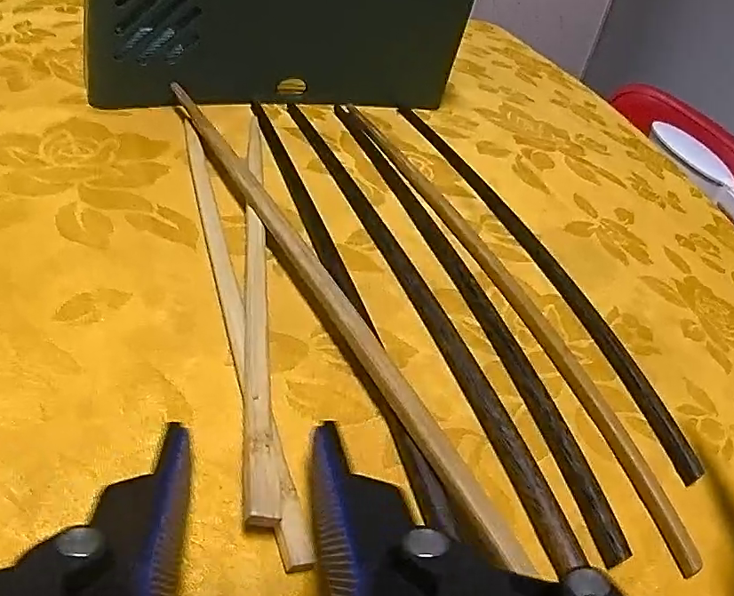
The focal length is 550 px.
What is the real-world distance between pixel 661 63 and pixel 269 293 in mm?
2214

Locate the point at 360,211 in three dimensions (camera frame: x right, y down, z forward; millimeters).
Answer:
(-2, -34, 218)

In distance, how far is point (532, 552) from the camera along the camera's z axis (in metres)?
0.13

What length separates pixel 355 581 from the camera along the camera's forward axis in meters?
0.07

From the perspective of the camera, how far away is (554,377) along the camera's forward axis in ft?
0.61

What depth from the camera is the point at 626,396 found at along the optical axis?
0.19m

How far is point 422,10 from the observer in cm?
27.1

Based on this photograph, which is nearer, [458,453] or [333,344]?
[458,453]

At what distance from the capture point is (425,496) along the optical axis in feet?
0.44

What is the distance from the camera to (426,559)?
7.7 centimetres

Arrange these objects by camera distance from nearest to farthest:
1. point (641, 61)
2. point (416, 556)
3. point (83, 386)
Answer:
1. point (416, 556)
2. point (83, 386)
3. point (641, 61)

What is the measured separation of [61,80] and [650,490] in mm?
326

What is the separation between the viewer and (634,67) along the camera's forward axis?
1.90 metres

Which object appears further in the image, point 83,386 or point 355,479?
point 83,386

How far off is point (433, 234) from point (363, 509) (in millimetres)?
144

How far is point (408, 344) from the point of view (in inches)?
6.88

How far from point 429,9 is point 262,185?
155 millimetres

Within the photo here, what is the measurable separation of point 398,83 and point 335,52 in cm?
4.8

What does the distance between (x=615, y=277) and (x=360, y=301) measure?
5.58 inches

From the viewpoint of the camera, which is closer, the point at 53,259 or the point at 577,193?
the point at 53,259

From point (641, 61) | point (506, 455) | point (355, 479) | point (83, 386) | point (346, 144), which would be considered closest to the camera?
point (355, 479)

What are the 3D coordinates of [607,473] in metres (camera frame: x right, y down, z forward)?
(0.081, 0.055, 0.161)

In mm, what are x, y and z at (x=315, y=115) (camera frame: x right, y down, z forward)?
(-24, -95, 276)
